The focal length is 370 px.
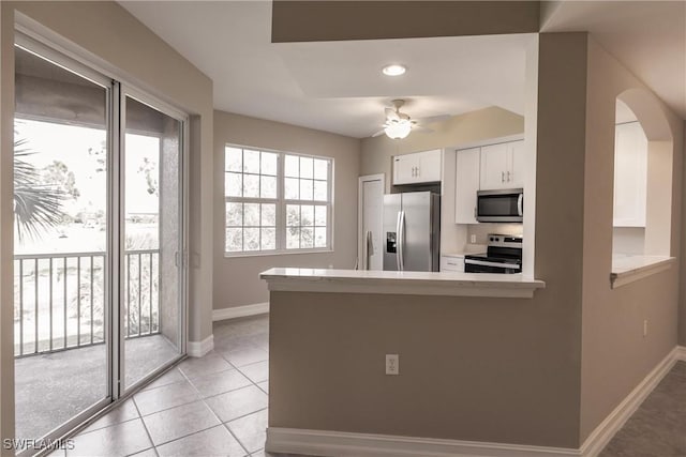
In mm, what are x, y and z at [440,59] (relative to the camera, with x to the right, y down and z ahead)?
(561, -980, 2160)

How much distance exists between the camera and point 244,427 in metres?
2.28

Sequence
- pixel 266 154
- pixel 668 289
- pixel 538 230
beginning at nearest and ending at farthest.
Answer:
1. pixel 538 230
2. pixel 668 289
3. pixel 266 154

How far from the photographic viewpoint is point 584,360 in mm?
1917

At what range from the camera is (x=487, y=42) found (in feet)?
6.41

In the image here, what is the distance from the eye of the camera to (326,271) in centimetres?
212

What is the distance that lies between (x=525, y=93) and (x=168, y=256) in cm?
296

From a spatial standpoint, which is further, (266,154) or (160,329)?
(266,154)

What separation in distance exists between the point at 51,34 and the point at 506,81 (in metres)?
2.64

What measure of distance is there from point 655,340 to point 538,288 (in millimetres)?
1869

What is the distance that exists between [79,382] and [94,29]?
2.17 meters

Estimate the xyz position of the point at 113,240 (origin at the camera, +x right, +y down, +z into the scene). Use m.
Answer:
(-1.56, 0.08, 2.53)

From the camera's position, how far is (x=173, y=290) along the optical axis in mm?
3324

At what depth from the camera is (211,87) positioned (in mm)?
3564

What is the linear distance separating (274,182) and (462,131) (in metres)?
2.53

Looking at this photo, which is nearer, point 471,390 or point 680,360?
point 471,390

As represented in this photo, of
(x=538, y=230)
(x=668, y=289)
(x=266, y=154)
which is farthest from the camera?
(x=266, y=154)

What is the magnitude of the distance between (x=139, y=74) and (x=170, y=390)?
2.28 metres

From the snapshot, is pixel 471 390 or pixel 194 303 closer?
pixel 471 390

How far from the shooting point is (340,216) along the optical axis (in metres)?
5.82

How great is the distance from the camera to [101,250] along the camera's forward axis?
247 centimetres

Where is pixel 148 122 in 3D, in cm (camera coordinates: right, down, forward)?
(-153, -84, 294)

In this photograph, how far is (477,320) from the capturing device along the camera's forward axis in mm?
1935
